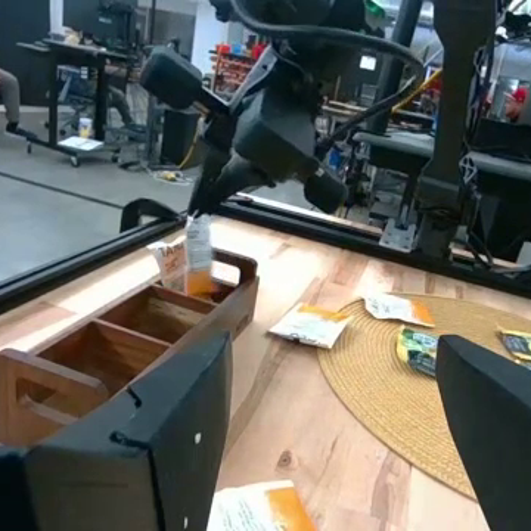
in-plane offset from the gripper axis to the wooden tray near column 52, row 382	Left 15.9 cm, down 10.6 cm
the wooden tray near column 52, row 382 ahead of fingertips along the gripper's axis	14.9 cm
